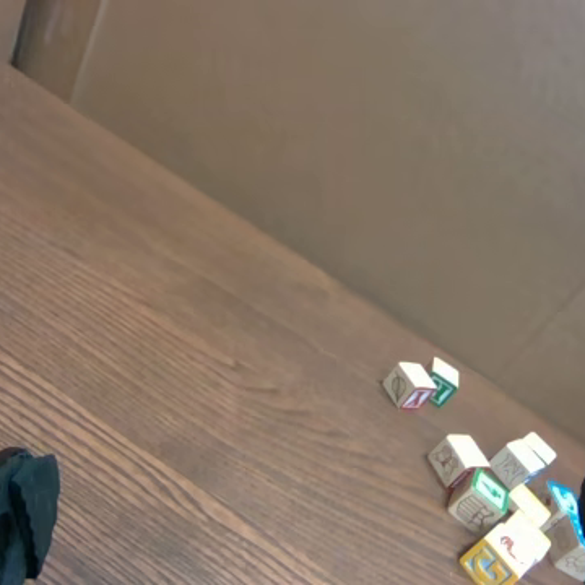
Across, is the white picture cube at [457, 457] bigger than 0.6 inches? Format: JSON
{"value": true}
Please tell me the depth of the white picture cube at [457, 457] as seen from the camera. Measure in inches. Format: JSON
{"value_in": 16.2}
